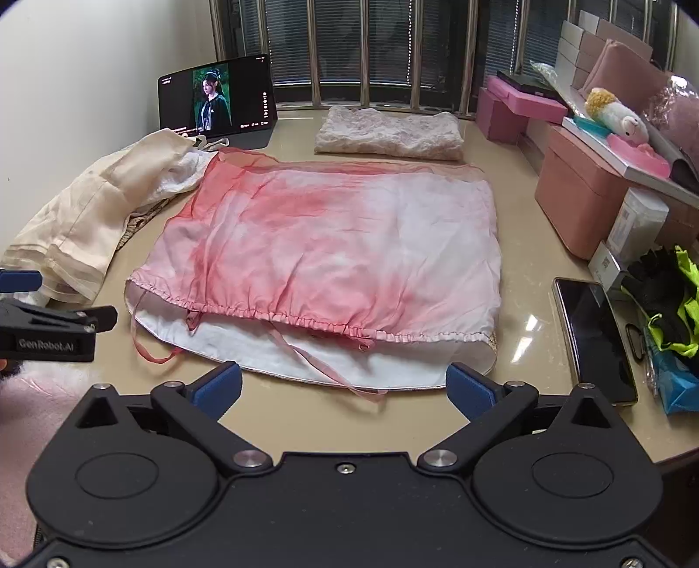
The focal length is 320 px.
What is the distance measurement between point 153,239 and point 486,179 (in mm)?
502

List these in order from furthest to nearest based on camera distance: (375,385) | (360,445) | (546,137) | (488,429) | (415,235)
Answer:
(546,137) → (415,235) → (375,385) → (360,445) → (488,429)

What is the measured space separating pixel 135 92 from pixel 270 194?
1.737 feet

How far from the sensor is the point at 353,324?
0.286 meters

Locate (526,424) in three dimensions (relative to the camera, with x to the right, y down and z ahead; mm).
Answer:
(50, 39, 74)

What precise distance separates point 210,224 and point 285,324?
20.5 centimetres

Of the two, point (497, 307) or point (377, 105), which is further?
point (377, 105)

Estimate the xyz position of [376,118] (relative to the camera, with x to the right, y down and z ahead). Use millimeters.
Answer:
(67, -347, 620)

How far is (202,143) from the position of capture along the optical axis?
594 mm

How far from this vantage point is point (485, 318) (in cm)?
26.4

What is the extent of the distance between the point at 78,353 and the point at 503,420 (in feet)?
0.673

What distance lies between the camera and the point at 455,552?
3.2 centimetres

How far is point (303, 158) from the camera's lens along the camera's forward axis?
55.6 centimetres

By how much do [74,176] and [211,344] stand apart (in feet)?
1.735

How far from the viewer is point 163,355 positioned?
0.906 feet

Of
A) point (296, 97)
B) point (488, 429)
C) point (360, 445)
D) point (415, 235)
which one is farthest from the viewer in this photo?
point (296, 97)

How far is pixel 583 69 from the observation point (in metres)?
0.417

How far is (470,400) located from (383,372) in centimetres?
16.3

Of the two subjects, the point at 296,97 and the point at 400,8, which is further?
the point at 296,97

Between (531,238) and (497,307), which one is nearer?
(497,307)

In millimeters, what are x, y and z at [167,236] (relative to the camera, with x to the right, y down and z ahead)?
(-237, -64, 389)

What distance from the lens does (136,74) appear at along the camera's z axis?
54.5 centimetres

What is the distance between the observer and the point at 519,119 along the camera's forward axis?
1.884 feet
